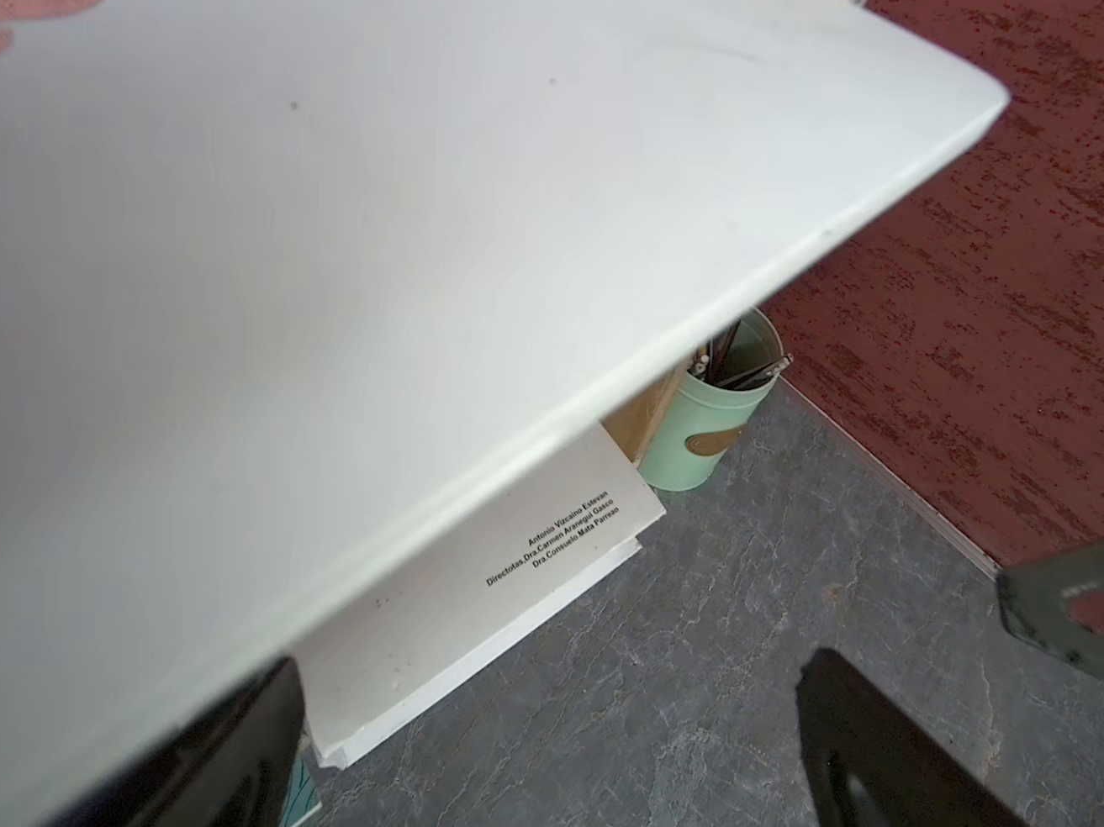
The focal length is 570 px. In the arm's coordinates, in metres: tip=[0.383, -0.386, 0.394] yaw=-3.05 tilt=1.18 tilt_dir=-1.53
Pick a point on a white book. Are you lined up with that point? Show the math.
White book: at (549, 536)
Spot straight below the gripper: (479, 823)
Offset right in the image ≈ 0.016 m
Offset up in the image ≈ 0.079 m
Image right, in the arm's axes = (cos(yaw), sin(yaw)) = (cos(-3.05), sin(-3.05)) = (-0.996, -0.091)
Image up, in the arm's axes = (-sin(yaw), cos(yaw)) = (0.091, -0.996)
Move = offset right × image right + offset up × image up = 0.016 × (-0.996, -0.091) + 0.079 × (0.091, -0.996) = (-0.009, -0.080) m
Goal = tip + move = (0.383, -0.386) + (-0.009, -0.080) = (0.374, -0.466) m
Length of the move = √((-0.009)² + (-0.080)²) = 0.081 m
Lined up (within 0.02 m)? 0.081 ≥ 0.02, so no
